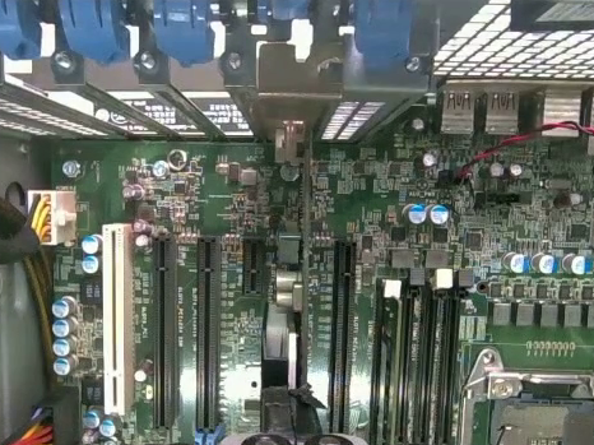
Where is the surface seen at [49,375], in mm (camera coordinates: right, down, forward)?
(-119, 73, 229)

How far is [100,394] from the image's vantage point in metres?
0.227

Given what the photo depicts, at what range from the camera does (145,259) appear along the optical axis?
22.6cm

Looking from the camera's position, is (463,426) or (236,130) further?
(463,426)

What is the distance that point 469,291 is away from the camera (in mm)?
229

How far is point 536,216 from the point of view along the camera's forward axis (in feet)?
0.753

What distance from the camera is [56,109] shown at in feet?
0.504

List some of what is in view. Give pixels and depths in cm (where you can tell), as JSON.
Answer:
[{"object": "motherboard", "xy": [420, 268], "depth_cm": 21.7}, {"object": "gpu", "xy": [286, 320]}]

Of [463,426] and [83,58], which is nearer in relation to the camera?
[83,58]

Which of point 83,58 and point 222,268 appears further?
point 222,268

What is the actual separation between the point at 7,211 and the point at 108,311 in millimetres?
61

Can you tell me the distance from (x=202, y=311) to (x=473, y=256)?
0.413 ft

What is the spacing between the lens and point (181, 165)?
22.7cm

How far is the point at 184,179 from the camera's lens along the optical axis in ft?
0.746

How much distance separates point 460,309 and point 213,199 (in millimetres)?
123

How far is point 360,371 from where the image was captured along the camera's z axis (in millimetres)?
231

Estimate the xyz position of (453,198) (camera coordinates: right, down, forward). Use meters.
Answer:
(0.069, -0.011, 0.229)

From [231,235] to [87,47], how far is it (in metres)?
0.130
